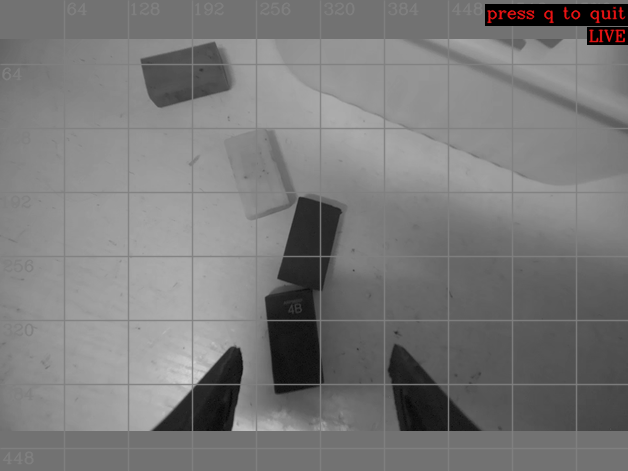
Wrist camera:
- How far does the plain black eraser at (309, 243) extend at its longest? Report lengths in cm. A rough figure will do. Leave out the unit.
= 4
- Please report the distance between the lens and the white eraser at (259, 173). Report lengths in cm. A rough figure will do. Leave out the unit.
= 12
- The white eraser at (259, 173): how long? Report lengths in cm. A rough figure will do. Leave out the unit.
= 5
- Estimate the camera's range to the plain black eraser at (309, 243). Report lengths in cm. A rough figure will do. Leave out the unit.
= 12
